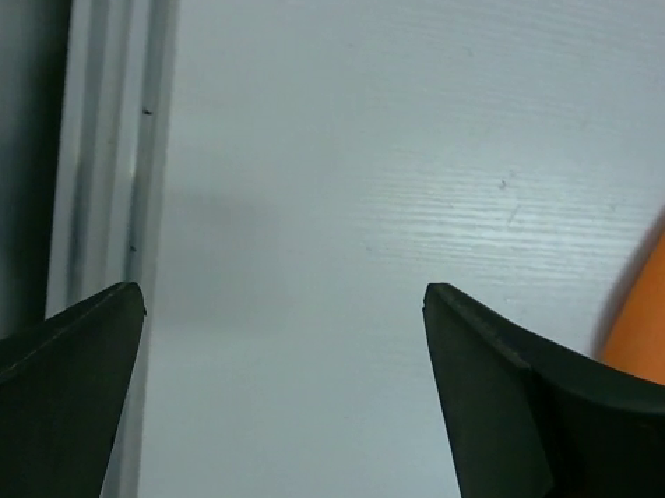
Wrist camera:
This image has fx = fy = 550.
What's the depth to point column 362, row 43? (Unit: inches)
Point column 362, row 43 sits about 10.4 in away.

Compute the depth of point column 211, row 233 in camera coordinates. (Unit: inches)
Roughly 10.6 in.

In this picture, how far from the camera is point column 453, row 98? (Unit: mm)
273 mm or so.

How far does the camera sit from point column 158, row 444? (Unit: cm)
Around 27.9 cm.

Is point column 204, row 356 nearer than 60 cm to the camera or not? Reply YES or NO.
YES

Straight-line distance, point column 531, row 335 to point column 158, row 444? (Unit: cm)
It comes to 22.9 cm.

